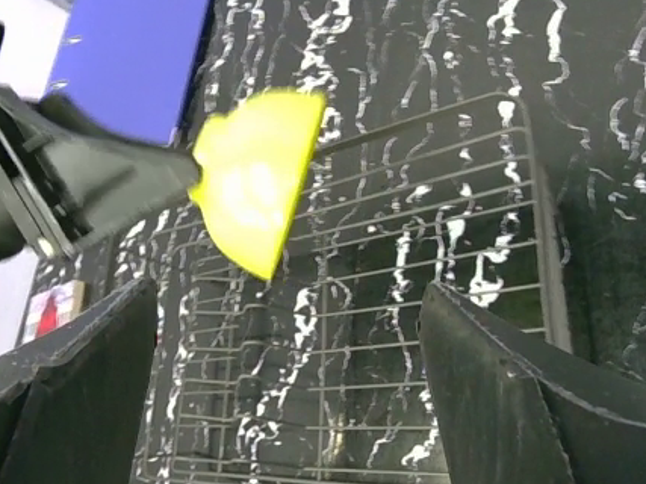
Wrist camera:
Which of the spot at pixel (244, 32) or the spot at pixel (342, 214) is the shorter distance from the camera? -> The spot at pixel (342, 214)
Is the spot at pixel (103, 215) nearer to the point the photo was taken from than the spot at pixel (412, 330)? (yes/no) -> Yes
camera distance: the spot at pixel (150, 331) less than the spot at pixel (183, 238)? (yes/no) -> Yes
